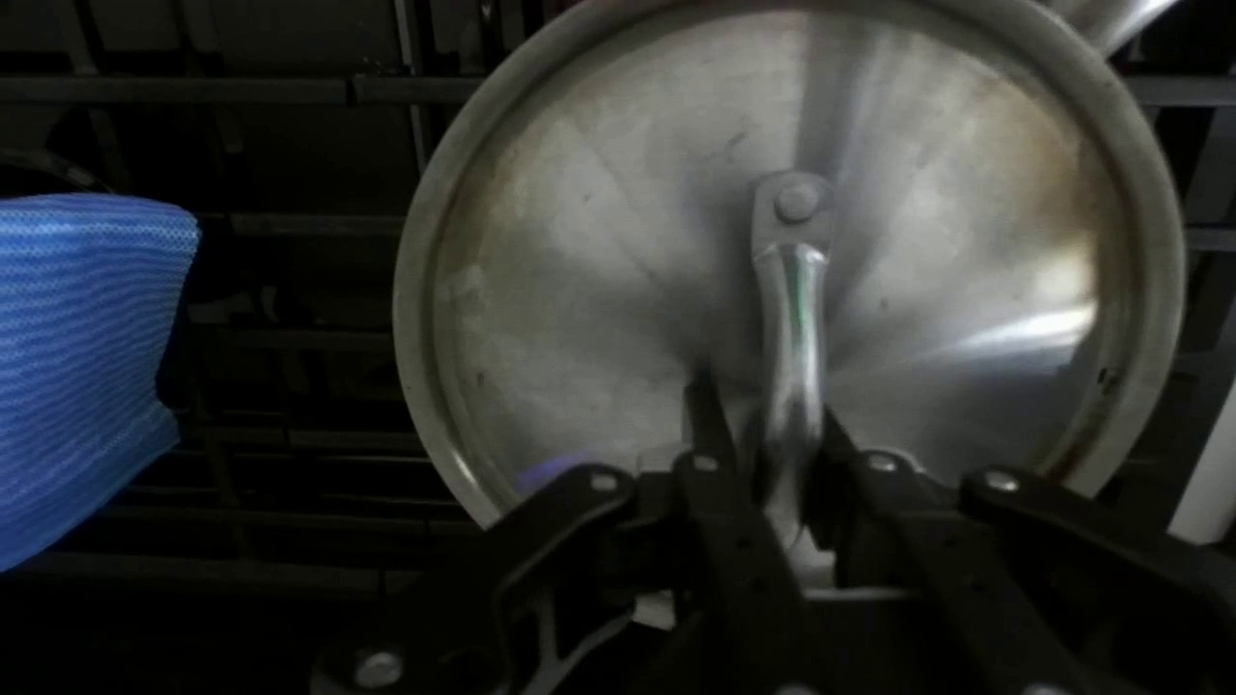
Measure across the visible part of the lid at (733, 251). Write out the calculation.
True size ≈ 18.3 cm
Opposite edges: (398, 268), (1180, 230)
Apparent size = √((1180 − 398)² + (268 − 230)²) = 783 px
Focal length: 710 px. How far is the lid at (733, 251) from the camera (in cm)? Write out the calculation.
Depth = focal length × true size / apparent size = 710 × 18.3 / 783 = 16.6 cm
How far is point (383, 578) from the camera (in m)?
0.377
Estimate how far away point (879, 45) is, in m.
0.154
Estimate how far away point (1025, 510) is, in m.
0.112
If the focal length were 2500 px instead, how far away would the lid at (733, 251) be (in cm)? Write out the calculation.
Depth = focal length × true size / apparent size = 2500 × 18.3 / 783 = 58.4 cm
